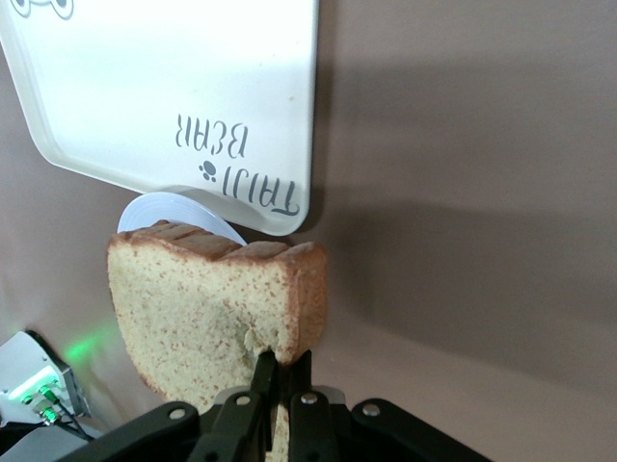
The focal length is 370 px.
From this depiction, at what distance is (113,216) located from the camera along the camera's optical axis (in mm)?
451

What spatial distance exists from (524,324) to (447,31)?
195mm

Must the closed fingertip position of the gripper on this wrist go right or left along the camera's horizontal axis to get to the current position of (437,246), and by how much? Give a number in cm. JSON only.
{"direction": "right", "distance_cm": 10.0}

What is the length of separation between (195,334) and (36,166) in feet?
1.558

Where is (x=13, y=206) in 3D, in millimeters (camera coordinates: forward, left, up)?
(586, 472, 42)

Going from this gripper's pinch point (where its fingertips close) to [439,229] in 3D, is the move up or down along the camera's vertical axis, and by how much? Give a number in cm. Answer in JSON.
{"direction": "up", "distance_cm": 6.2}

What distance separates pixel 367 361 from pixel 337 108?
0.724 feet

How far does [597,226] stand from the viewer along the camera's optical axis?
0.210 m

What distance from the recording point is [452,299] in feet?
0.893

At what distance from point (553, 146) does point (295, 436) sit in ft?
0.669

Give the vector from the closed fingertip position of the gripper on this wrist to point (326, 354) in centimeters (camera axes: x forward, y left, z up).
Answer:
(19.8, -2.6, -5.9)

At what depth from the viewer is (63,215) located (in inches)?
20.26

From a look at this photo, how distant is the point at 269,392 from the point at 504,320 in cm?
19.9

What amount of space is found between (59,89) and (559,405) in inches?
21.49

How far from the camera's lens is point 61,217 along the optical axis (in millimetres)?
518

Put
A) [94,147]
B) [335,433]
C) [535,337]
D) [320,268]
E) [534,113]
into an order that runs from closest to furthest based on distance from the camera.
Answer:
[335,433], [320,268], [534,113], [535,337], [94,147]

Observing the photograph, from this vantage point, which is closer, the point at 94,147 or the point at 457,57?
the point at 457,57

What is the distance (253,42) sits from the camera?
0.264 m

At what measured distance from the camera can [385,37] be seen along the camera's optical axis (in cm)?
22.5

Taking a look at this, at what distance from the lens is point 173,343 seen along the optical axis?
0.181m

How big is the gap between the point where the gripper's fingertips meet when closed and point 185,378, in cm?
5.6

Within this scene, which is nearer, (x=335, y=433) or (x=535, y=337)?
(x=335, y=433)

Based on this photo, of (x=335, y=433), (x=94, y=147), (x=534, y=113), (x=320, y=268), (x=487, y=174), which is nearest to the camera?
(x=335, y=433)

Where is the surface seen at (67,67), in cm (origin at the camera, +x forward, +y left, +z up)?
(37.8, 24.9, 16.9)

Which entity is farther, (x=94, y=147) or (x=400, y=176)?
(x=94, y=147)

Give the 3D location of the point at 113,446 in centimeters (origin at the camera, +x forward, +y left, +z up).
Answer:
(9.4, 5.0, -5.5)

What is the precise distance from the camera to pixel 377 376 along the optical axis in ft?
1.114
